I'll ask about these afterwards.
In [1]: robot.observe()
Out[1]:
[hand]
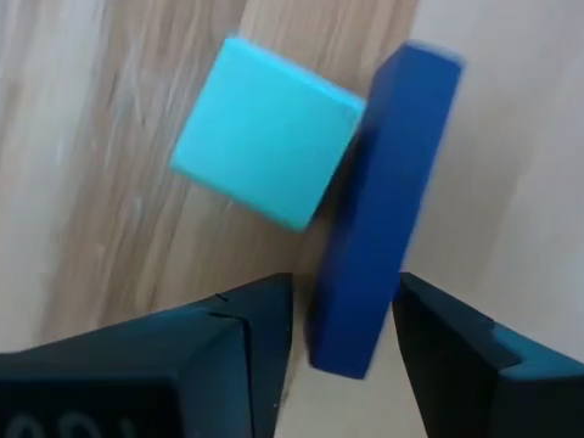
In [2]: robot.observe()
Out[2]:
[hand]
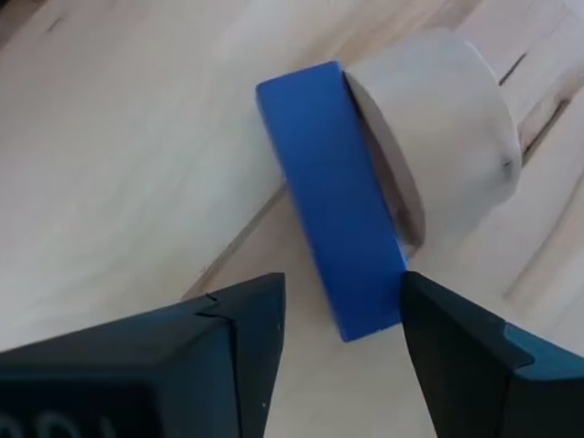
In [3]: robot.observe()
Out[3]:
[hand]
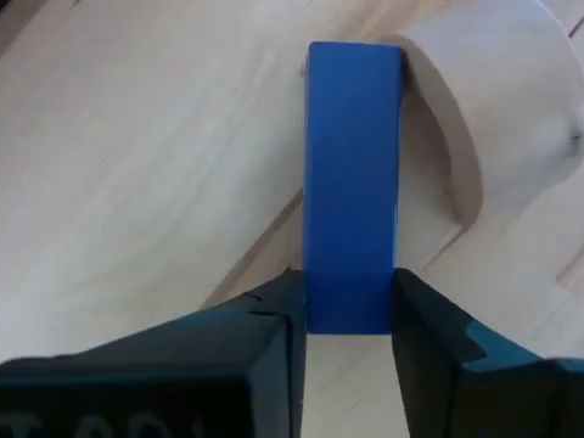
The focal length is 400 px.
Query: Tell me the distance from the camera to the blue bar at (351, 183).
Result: 3.8 inches
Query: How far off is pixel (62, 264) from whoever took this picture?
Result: 4.6 inches
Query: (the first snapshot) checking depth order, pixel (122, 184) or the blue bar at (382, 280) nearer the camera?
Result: the blue bar at (382, 280)
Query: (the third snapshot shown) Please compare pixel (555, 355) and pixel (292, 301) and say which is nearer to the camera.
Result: pixel (292, 301)
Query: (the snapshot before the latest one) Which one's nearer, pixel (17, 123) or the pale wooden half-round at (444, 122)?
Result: the pale wooden half-round at (444, 122)
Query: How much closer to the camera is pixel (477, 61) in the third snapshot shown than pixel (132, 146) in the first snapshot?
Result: 0.8 inches
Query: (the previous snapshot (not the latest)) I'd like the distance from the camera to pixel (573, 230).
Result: 4.8 inches
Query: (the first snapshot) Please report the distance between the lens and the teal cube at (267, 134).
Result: 3.1 inches
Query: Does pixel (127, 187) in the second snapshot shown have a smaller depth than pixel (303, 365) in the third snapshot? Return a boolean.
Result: false
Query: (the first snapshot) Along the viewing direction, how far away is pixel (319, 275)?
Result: 4.3 inches
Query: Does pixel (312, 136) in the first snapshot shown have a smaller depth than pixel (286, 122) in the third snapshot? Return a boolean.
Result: true
